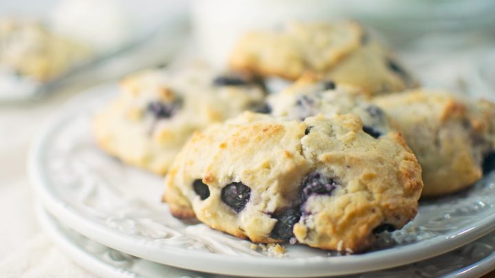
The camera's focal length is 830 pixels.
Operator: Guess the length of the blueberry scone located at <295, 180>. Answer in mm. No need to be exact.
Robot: 77
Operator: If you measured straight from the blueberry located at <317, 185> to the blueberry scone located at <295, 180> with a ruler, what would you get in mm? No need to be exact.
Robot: 7
